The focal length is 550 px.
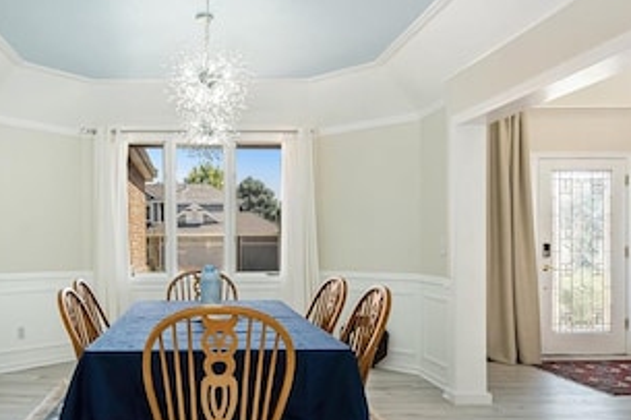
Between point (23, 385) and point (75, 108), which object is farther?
point (75, 108)

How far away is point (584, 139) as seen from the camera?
20.3 ft

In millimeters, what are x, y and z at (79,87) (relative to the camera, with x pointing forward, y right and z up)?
(4774, -2169, 1114)

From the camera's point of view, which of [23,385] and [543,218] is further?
[543,218]

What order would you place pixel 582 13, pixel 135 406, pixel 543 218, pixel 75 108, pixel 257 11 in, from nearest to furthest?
pixel 135 406 → pixel 582 13 → pixel 257 11 → pixel 75 108 → pixel 543 218

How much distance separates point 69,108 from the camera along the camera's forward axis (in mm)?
4869

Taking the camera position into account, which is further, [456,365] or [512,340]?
[512,340]

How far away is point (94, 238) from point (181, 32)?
2204 mm

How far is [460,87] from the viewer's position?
4311 millimetres

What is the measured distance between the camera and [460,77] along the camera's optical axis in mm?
4307

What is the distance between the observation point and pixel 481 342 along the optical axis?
427 centimetres

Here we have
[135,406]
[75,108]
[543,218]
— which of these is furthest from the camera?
[543,218]

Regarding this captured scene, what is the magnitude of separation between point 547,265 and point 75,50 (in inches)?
193

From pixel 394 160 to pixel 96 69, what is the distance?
2729 mm

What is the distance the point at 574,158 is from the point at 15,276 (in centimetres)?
557

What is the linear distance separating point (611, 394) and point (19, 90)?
532 cm

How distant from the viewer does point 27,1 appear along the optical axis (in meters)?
3.19

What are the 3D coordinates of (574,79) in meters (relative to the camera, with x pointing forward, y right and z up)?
(3.20, 1.27, 0.65)

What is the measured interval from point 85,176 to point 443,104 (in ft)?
10.6

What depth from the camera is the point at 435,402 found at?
4163mm

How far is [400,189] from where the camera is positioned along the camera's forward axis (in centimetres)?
514

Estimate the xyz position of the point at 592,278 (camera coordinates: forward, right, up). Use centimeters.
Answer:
(616, 268, -72)

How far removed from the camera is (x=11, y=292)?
14.8 feet
